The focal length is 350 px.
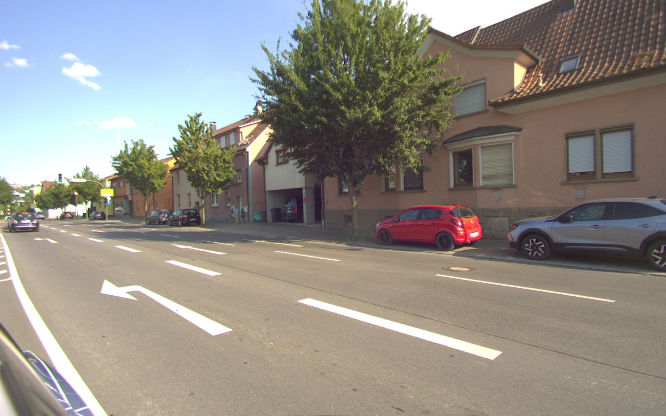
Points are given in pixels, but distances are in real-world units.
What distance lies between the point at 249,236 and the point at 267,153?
35.7 ft

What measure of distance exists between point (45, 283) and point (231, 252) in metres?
5.66

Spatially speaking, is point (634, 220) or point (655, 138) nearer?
point (634, 220)

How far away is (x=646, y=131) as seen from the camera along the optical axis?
9.97 m

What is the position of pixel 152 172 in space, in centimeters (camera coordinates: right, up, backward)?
(-1841, 350, -3624)

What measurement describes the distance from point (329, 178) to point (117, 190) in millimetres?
56587

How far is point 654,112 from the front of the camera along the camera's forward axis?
981 cm

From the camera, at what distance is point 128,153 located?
1446 inches

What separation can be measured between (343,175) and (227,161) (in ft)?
47.9

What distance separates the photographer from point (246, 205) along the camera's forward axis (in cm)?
2894

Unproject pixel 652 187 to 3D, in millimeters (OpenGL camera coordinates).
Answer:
(9308, 543, -9931)

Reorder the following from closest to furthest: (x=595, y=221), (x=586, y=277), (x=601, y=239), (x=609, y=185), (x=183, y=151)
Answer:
(x=586, y=277) → (x=601, y=239) → (x=595, y=221) → (x=609, y=185) → (x=183, y=151)

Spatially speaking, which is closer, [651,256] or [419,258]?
[651,256]

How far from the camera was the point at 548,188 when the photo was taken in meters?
11.9

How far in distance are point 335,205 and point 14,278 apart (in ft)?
48.1

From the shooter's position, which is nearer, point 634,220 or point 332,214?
point 634,220

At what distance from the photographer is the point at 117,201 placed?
6193 centimetres

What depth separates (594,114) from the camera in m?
10.9

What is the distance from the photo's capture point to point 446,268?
28.7 feet

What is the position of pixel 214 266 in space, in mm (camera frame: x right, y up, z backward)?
(-3101, -1585, -9487)

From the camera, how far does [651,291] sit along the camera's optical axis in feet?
19.7

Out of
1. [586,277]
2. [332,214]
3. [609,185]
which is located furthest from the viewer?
[332,214]

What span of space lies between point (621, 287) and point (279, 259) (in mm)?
8112
